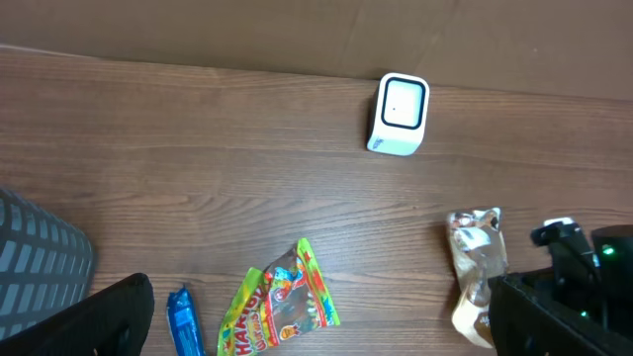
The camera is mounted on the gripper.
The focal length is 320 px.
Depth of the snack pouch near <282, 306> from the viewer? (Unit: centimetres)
44.5

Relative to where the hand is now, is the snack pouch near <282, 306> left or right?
left

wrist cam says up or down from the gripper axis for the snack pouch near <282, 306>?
down

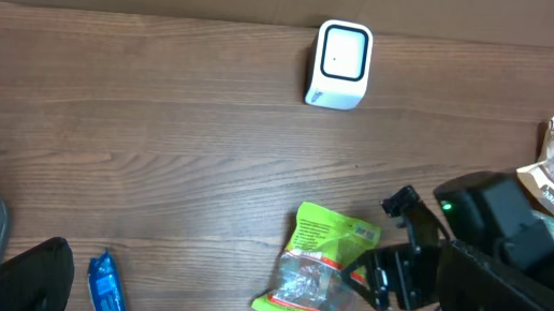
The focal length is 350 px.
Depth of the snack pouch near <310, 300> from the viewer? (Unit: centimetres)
48.6

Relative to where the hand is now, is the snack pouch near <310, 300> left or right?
right

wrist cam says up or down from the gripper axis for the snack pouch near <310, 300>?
down

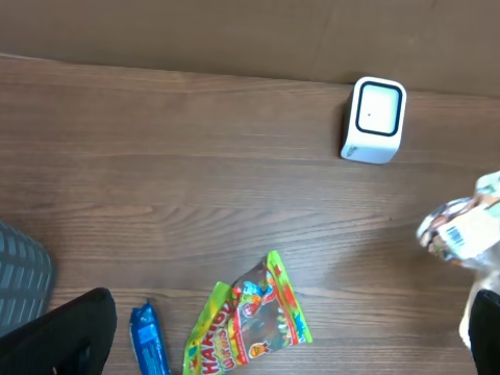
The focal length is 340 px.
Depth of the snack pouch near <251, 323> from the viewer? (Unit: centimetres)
44.5

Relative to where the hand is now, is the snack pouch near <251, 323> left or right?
left

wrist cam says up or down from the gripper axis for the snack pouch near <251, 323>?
down

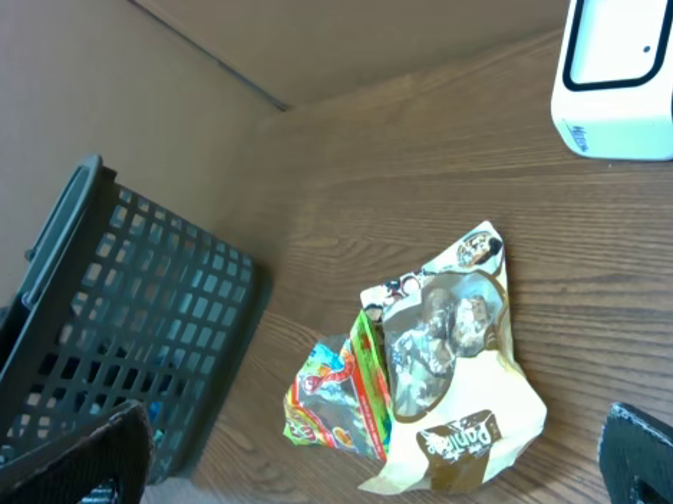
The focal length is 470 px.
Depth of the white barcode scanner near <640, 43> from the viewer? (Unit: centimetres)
31.3

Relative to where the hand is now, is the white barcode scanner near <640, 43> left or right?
right

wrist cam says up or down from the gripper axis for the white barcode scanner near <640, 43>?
up

